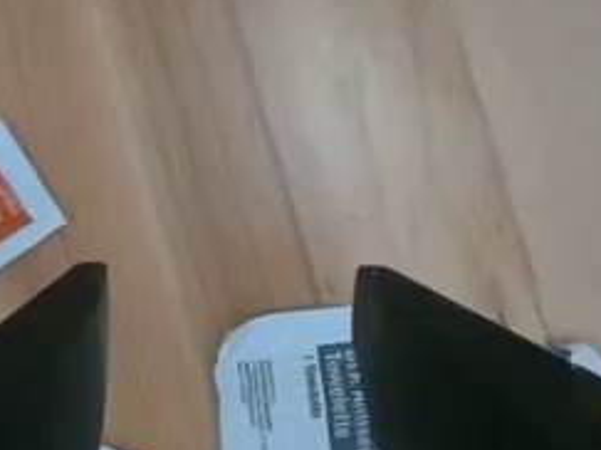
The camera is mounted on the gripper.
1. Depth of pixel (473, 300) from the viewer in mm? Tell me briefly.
215 millimetres.
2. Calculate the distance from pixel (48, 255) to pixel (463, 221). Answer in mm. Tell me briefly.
That's roughly 105 millimetres.
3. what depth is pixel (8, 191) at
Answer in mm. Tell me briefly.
That's 191 millimetres.
